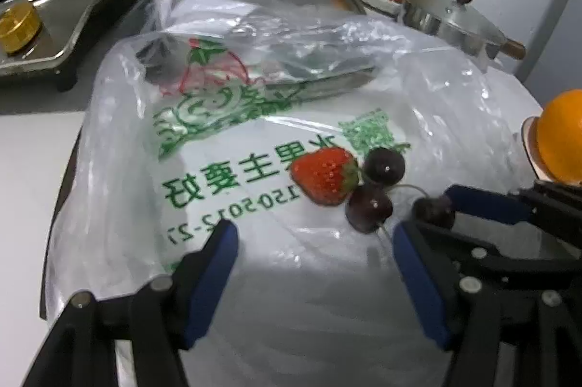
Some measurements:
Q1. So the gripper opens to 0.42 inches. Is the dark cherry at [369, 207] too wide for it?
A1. yes

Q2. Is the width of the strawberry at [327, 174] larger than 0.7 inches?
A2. yes

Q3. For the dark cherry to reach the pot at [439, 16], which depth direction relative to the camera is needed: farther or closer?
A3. farther

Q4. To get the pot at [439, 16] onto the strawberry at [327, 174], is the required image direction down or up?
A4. down

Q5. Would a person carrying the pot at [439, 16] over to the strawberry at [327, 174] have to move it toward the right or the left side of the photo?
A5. left

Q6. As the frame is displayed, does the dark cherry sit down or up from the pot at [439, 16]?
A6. down

